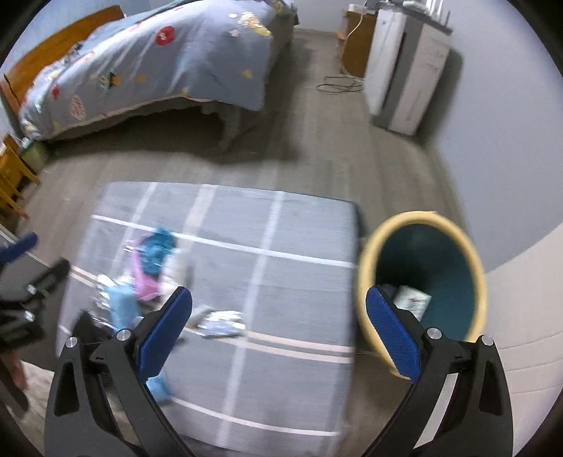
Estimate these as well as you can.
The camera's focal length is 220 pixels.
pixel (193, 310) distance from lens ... 10.6 in
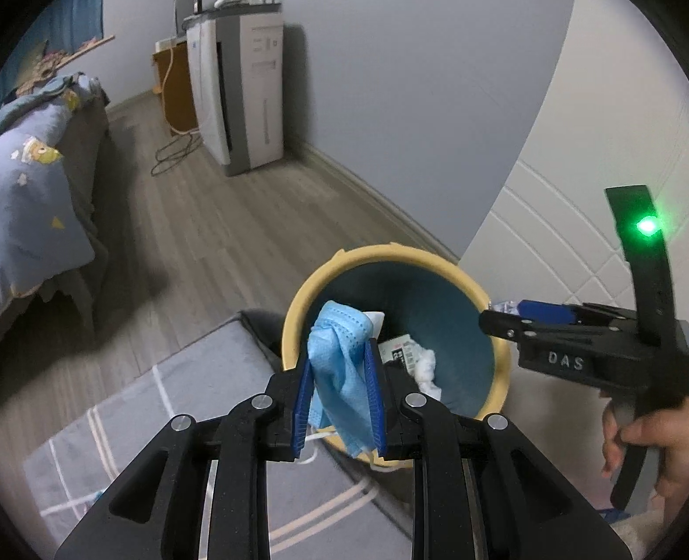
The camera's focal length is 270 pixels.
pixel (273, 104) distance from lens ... 29.1 in
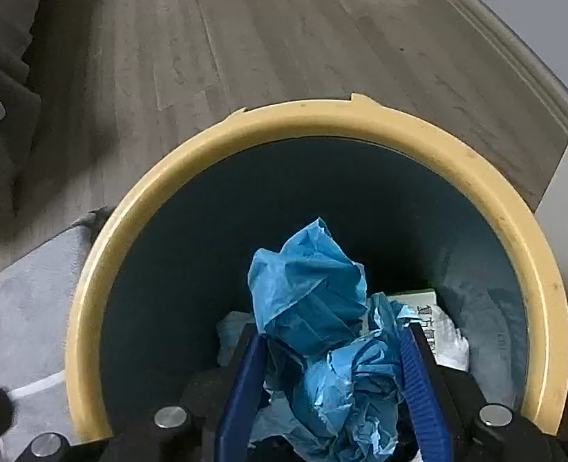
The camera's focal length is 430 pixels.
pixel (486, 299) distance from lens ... 9.2 in
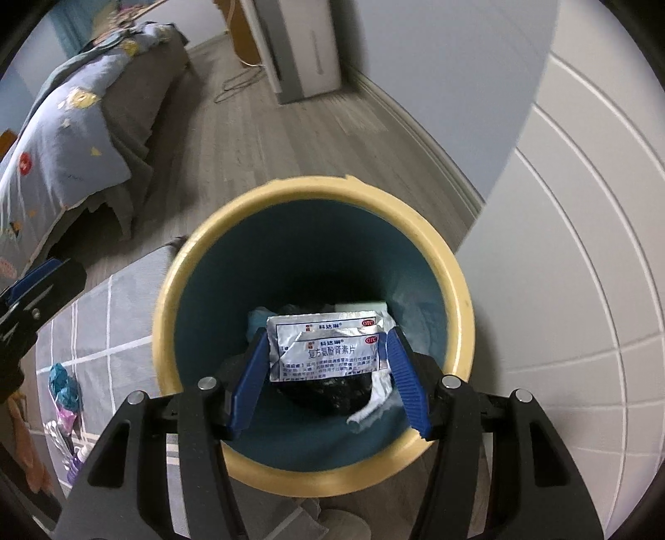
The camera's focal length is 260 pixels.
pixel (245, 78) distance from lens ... 36.7 in
